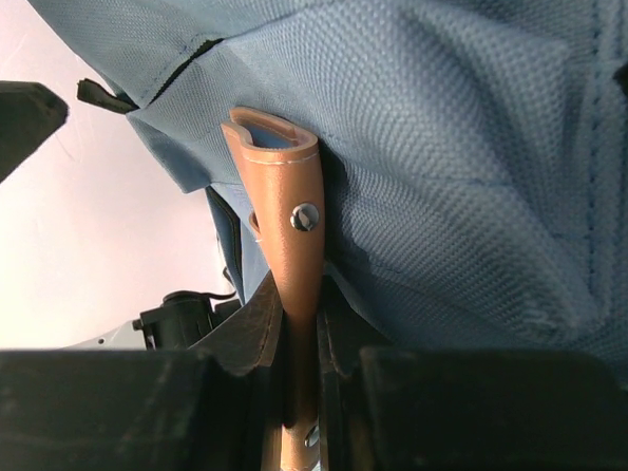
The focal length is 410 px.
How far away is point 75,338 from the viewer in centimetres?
74.3

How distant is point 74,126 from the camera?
60.7cm

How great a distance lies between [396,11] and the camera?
0.074 metres

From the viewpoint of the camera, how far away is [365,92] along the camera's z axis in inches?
3.24

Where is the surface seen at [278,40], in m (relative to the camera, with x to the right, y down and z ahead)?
(-0.008, -0.046, 0.096)

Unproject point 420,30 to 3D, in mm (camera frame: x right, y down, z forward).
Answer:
(19, -37, 74)

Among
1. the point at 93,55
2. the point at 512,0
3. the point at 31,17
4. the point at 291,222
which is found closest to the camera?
the point at 512,0

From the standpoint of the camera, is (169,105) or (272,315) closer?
(272,315)

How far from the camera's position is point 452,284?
0.314 ft

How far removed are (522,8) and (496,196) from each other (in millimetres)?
33

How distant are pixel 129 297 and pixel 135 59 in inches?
27.20

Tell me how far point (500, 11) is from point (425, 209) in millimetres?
40

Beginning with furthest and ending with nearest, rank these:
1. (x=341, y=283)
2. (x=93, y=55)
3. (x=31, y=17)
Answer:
(x=31, y=17)
(x=93, y=55)
(x=341, y=283)

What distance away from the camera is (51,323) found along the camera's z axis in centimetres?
70.9

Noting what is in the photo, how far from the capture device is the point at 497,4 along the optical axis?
73mm

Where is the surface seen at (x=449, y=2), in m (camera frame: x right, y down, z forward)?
(0.025, -0.043, 0.075)

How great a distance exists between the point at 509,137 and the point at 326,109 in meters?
0.040

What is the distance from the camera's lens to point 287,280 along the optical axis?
10.5 cm

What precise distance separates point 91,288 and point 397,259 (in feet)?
2.440

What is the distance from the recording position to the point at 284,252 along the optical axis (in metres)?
0.103

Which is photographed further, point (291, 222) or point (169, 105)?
point (169, 105)

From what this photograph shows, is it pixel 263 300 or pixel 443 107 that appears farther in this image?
pixel 263 300

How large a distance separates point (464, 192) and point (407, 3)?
0.118 ft
